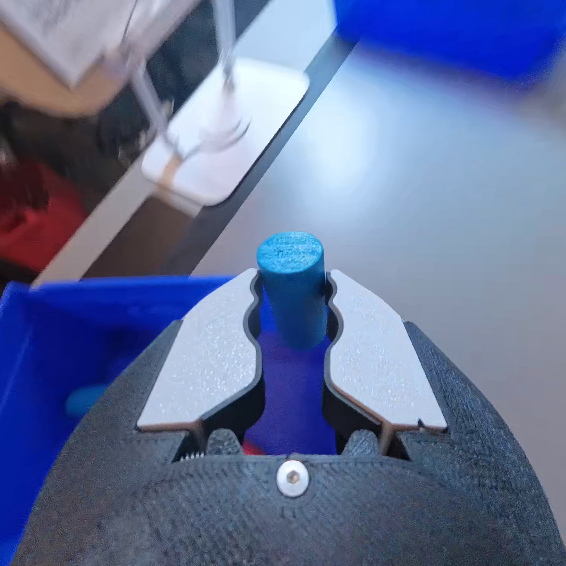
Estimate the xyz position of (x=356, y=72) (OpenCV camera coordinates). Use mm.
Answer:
(101, -285, 380)

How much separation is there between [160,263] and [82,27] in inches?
8.30

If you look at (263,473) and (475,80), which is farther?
(475,80)

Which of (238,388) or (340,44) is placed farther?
(340,44)

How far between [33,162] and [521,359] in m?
1.857

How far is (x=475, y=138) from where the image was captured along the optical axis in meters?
0.302

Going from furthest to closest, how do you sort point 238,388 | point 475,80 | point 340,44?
point 340,44, point 475,80, point 238,388

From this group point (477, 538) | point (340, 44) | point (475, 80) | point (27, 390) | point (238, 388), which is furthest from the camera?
point (340, 44)

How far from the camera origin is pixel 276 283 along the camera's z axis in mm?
118

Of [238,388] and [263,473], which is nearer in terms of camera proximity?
[263,473]

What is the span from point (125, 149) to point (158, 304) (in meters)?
1.723

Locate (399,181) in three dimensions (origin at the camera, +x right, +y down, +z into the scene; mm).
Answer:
(132, -112, 307)

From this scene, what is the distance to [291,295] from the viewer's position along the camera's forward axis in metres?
0.122

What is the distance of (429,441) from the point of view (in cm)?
5.7

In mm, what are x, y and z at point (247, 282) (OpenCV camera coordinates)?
(-15, 0, 116)

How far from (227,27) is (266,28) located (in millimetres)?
153

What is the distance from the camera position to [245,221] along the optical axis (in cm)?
33.8

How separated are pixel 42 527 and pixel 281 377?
0.734 feet

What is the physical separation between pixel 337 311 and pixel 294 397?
0.182 m

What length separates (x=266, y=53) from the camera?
0.438 m

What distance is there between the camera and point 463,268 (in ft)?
0.843

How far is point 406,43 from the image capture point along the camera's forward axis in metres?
0.367

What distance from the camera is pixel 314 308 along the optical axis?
0.131 m
